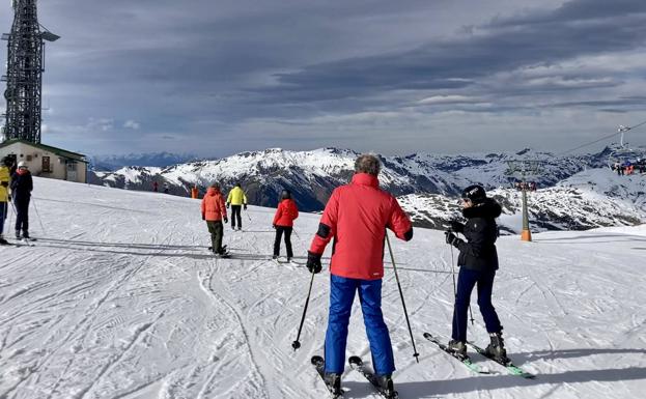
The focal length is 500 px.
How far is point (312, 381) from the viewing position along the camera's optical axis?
547 centimetres

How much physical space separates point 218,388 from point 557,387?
3801mm

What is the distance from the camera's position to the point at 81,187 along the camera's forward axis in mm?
40000

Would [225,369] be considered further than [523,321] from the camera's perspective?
No

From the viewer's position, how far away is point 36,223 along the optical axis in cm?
1797

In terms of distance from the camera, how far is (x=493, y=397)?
17.6 ft

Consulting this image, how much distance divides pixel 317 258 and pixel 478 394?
2278mm

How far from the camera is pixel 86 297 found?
27.8 feet

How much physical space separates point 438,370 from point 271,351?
6.80 ft

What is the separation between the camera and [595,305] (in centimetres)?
1034

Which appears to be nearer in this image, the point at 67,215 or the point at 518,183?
the point at 67,215

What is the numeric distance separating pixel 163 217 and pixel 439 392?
68.3 feet

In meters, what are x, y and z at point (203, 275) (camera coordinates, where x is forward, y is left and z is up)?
(11.13, 2.65, -1.68)

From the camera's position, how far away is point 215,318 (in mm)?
7703

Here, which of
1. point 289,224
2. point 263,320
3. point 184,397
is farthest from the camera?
point 289,224

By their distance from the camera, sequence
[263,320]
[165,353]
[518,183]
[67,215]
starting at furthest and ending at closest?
1. [518,183]
2. [67,215]
3. [263,320]
4. [165,353]

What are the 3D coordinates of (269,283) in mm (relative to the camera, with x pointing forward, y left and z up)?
(10648, 1148, -1788)

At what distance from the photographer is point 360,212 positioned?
512 centimetres

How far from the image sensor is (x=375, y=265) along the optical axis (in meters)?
5.13

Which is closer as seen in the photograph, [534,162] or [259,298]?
[259,298]

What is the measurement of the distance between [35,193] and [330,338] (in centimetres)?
3054

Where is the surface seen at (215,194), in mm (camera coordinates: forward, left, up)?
(13477, 2906, 140)

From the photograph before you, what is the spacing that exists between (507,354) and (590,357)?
116 centimetres
